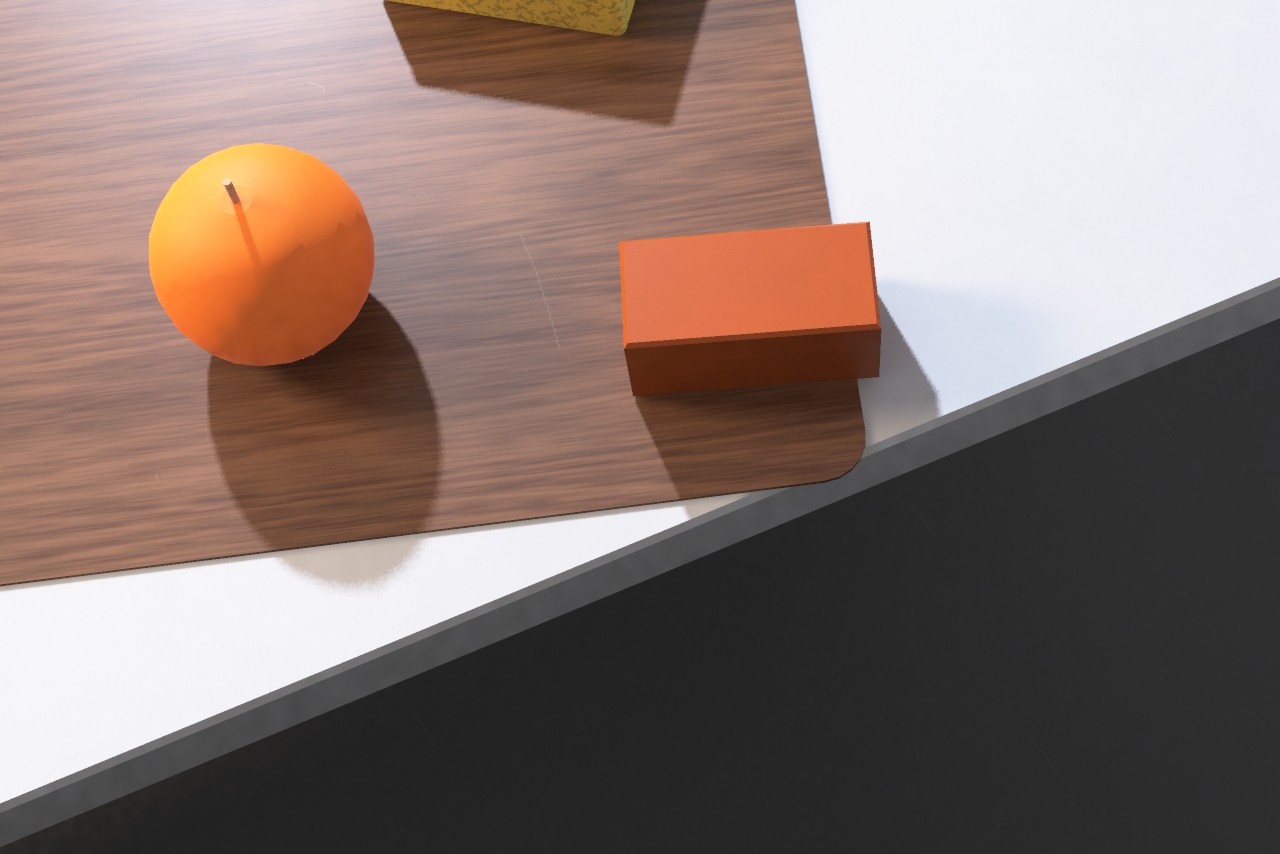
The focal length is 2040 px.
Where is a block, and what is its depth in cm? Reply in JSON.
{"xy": [750, 309], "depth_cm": 60.5}
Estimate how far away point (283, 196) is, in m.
0.603
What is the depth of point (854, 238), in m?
0.613
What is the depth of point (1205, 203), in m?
0.648
